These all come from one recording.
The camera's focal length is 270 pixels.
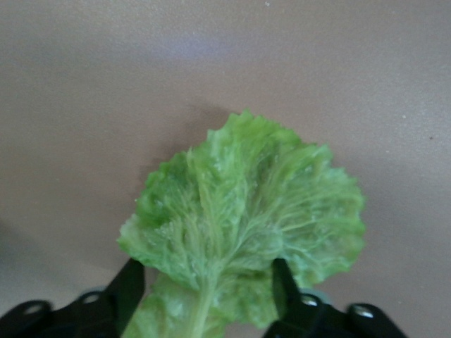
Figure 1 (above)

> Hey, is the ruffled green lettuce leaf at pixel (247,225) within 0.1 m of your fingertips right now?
Yes
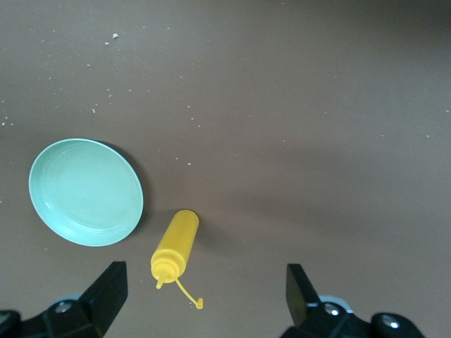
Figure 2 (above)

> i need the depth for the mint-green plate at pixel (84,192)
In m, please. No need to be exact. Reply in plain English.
The depth is 0.49 m.
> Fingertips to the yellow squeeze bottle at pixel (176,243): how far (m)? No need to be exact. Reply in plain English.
0.24 m away.
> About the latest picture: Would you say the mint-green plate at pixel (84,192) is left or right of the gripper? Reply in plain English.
That's left.
